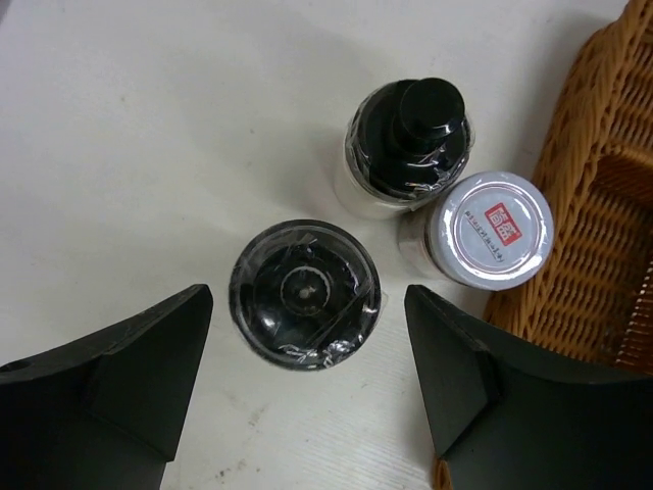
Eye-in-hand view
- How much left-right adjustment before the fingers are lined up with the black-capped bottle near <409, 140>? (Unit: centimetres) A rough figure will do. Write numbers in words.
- Right: four centimetres.
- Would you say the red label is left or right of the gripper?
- Right.
